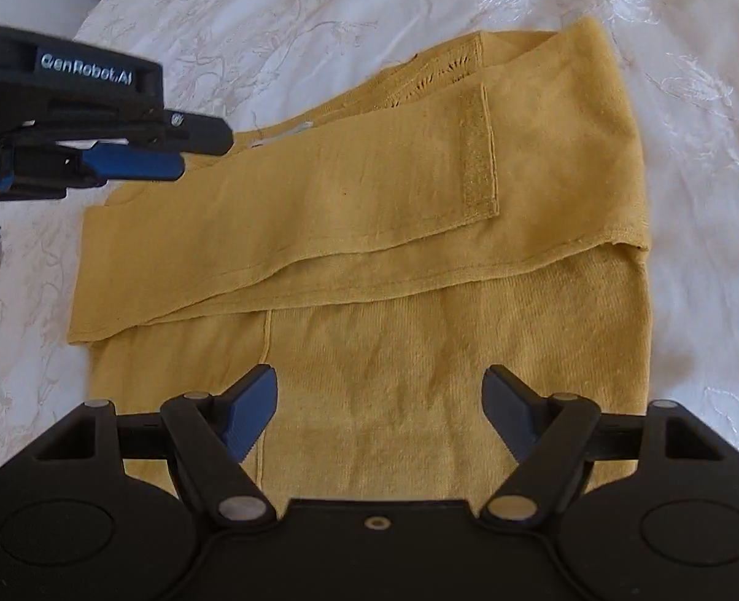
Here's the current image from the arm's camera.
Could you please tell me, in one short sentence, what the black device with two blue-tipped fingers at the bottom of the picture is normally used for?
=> It is normally used for grasping and picking up objects.
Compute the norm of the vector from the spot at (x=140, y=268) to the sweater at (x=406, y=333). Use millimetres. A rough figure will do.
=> roughly 226 mm
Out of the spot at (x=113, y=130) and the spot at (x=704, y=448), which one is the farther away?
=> the spot at (x=113, y=130)
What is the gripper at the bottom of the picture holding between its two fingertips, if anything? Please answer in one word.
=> Nothing
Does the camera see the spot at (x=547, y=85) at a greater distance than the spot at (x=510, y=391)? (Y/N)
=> Y
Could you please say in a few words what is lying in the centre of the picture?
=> A folded mustard-yellow knit garment
